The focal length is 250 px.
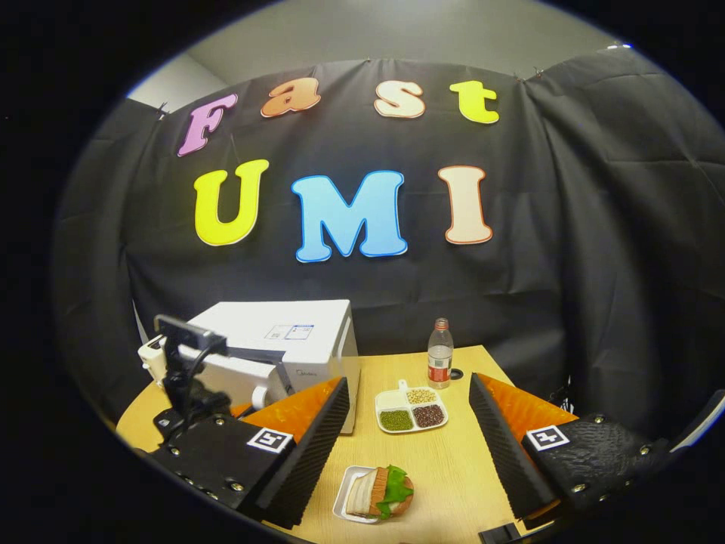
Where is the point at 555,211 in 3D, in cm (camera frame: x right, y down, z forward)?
(65.6, -25.3, 61.3)

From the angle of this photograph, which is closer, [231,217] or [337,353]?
[337,353]

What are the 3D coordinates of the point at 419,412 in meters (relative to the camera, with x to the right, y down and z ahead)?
(0.111, 0.353, 0.439)

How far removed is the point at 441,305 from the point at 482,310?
15.5cm

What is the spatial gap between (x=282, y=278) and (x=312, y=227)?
0.21 m

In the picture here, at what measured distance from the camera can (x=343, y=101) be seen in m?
0.64

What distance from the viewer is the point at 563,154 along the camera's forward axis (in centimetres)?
51.9

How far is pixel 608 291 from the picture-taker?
1.395ft

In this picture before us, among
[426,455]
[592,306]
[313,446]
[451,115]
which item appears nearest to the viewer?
[313,446]

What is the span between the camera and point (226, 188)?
69.0 cm

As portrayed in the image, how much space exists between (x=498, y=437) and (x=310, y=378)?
1.096ft

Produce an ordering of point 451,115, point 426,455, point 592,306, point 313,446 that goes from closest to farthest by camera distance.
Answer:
point 313,446, point 426,455, point 592,306, point 451,115

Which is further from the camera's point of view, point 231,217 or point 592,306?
point 231,217

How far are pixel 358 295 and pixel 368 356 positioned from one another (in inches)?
8.95

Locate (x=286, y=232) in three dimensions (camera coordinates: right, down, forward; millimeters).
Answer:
(-243, -140, 727)

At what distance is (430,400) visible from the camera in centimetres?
47.0

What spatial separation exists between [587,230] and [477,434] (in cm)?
72.4

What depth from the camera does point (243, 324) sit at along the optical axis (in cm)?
49.0

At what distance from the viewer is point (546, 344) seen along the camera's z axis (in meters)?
0.62

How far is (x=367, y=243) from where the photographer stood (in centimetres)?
73.4

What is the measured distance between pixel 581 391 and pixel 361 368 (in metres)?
0.76

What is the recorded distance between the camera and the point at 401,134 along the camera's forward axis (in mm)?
665

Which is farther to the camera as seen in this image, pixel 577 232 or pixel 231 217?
pixel 231 217
